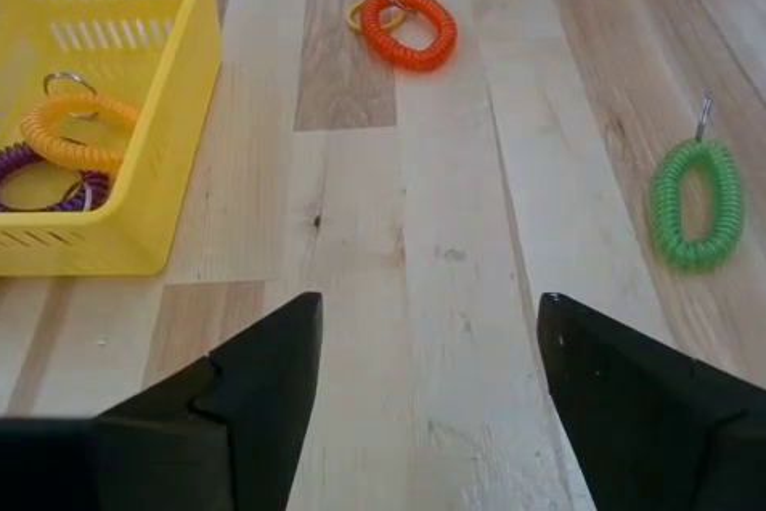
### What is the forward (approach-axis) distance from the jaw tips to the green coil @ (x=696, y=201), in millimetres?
In the pointing direction, the distance still to close between the jaws and the green coil @ (x=696, y=201) is 98 mm.

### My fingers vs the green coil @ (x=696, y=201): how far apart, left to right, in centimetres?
The lateral move that lines the hand up with the green coil @ (x=696, y=201) is 11.3 cm to the right.

